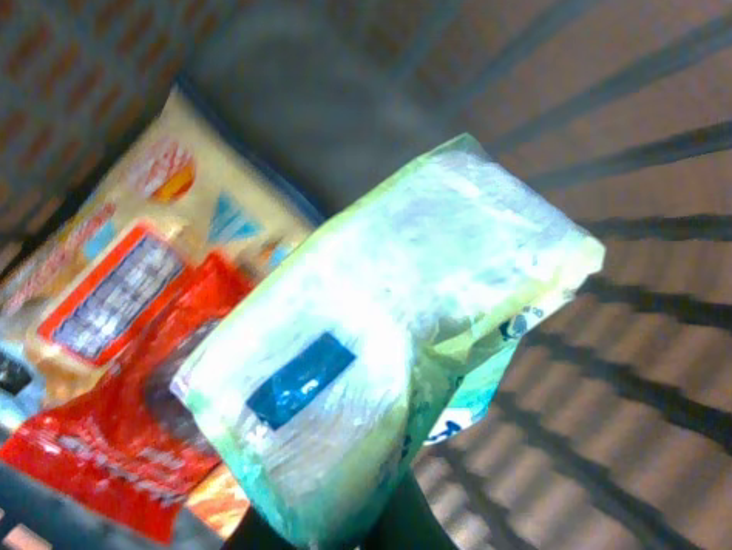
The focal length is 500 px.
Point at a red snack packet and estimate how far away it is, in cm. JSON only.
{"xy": [115, 448], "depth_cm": 26.2}
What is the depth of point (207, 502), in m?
0.291
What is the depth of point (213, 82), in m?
0.305
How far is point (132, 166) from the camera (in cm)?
28.6
